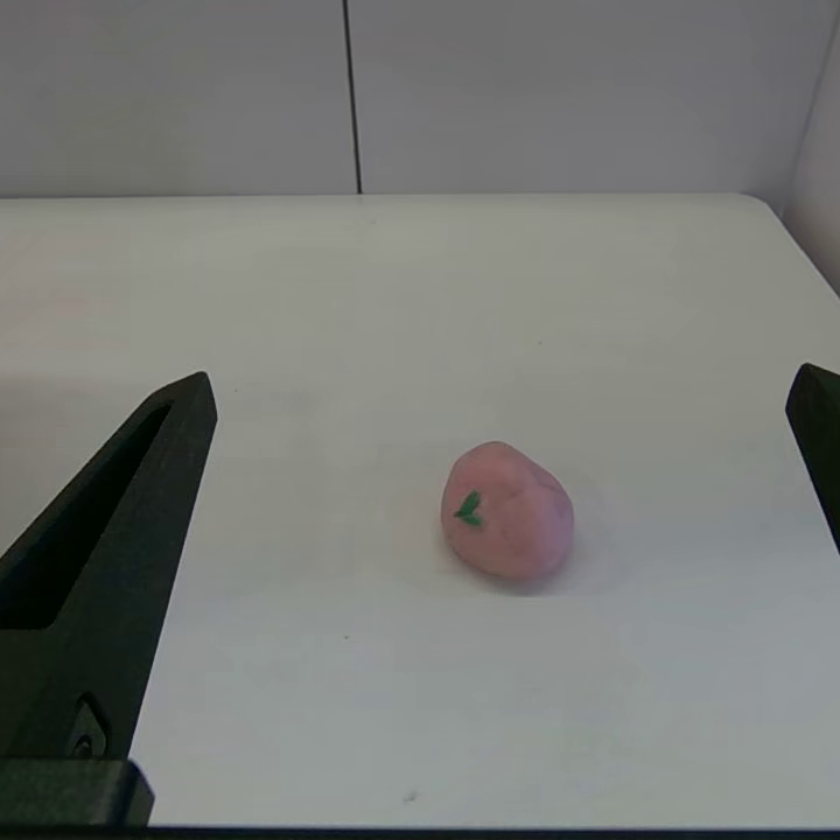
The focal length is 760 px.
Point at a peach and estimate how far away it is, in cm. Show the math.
Pixel: (506, 510)
Edges: (448, 478), (567, 558)
Size in the image = sqrt((567 - 448)**2 + (558 - 478)**2) = 143 px
Physical size ~ 6.5 cm
Distance = focal length * physical size / size in the image = 760 * 6.5 / 143 = 34.5 cm
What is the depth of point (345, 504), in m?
0.397
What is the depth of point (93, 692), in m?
0.079
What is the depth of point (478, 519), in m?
0.339
